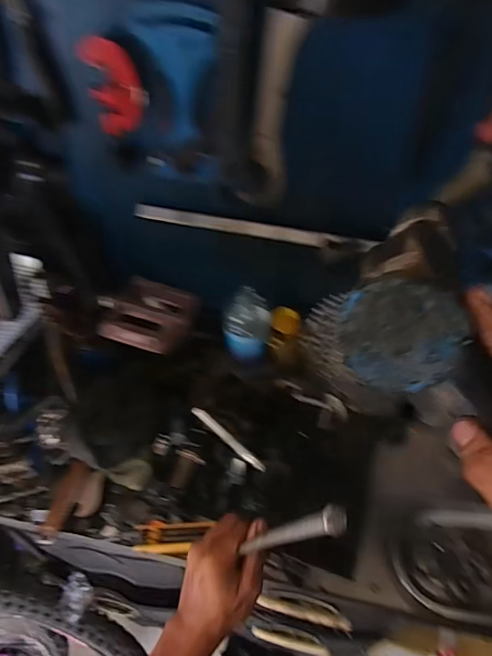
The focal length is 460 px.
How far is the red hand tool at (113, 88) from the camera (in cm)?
56.0
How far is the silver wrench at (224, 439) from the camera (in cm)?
68.3
